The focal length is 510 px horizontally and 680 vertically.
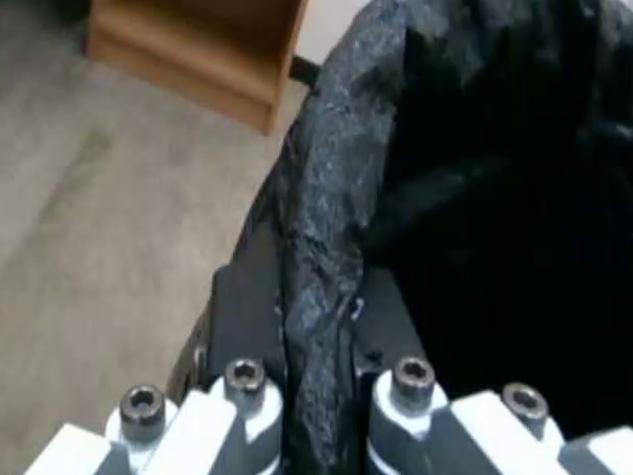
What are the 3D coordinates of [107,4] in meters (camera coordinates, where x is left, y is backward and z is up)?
(0.428, -1.018, 0.358)

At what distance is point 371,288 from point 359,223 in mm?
11

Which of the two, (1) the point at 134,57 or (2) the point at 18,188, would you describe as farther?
(1) the point at 134,57

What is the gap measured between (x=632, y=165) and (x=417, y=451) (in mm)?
160

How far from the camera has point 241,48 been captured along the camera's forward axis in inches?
45.98

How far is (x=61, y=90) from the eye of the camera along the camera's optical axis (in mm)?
880

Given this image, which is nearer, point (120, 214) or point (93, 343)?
point (93, 343)

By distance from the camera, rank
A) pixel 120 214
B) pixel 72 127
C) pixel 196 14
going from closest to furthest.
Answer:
pixel 120 214, pixel 72 127, pixel 196 14

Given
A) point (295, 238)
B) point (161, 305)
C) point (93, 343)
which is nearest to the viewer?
point (295, 238)

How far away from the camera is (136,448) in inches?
3.30

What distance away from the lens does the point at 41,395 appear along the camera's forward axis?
490mm

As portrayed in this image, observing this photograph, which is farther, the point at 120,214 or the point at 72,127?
the point at 72,127

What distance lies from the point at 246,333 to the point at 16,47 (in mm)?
1024

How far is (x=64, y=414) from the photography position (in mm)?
489

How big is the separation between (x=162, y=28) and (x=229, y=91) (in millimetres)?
184

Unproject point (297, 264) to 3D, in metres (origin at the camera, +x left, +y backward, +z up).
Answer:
(0.004, -0.107, -0.004)

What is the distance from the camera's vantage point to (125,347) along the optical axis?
576mm

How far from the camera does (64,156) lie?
30.00 inches

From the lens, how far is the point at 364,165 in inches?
4.81

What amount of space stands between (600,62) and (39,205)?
26.68 inches

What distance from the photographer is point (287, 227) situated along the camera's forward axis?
0.385 feet

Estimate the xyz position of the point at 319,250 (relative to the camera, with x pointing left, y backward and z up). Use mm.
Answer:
(0, -108, -2)

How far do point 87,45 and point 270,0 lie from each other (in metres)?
0.46
